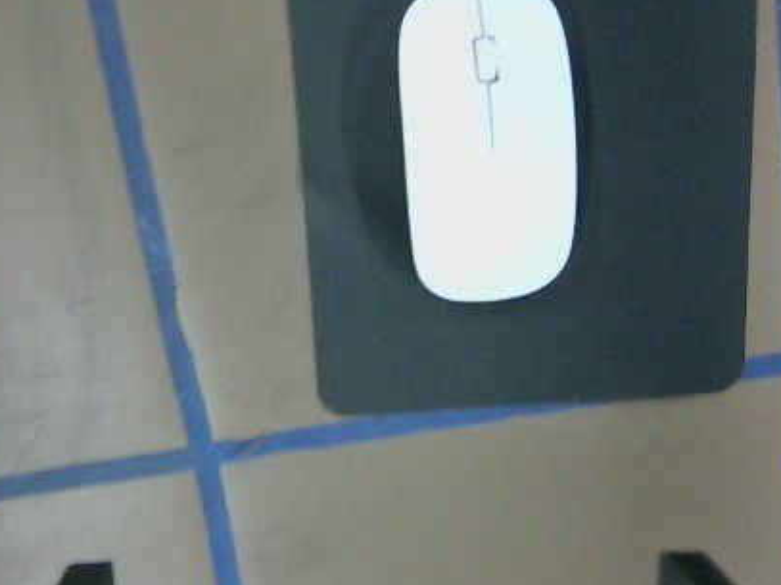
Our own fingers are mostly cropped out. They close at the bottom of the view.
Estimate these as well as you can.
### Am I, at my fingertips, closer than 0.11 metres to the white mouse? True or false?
False

